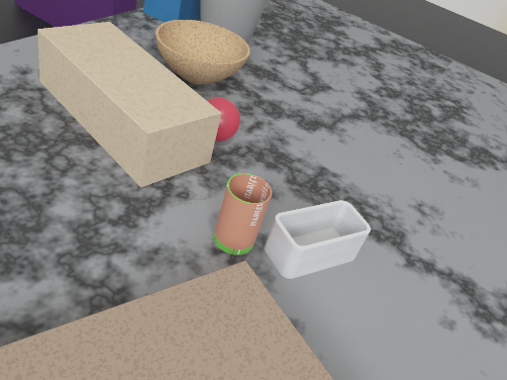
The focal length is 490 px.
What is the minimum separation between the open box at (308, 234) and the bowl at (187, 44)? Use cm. 19.6 cm
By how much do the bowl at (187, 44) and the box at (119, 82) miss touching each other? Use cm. 3.8 cm
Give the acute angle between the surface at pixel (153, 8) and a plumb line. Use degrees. 0 deg
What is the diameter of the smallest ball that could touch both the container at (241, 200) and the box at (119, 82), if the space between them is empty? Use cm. 6.4 cm
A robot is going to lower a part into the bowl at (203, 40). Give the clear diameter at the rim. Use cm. 9.5 cm
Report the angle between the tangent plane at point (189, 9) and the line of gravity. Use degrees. 0 deg
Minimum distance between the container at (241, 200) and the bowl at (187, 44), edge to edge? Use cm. 18.0 cm
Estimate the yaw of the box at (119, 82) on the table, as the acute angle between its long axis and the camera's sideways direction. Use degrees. 47 deg
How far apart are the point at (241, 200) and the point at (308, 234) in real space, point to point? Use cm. 8.7 cm
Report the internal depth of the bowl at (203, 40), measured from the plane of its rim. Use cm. 3.6 cm
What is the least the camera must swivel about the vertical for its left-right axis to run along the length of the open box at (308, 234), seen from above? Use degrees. 28 deg
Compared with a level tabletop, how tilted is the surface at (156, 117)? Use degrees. 0 deg
